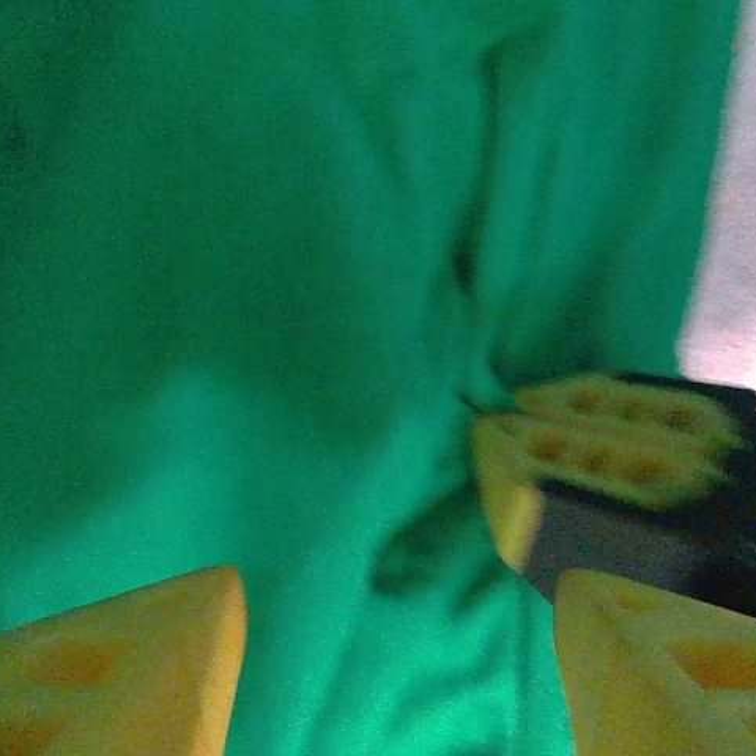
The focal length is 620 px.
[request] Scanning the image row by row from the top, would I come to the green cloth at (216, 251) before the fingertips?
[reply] yes
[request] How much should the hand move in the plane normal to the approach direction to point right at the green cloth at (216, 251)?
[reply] left 0.038 m / up 0.038 m
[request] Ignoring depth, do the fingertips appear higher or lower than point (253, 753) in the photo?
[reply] higher
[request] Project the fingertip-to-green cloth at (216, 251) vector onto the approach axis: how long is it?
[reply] 0.058 m
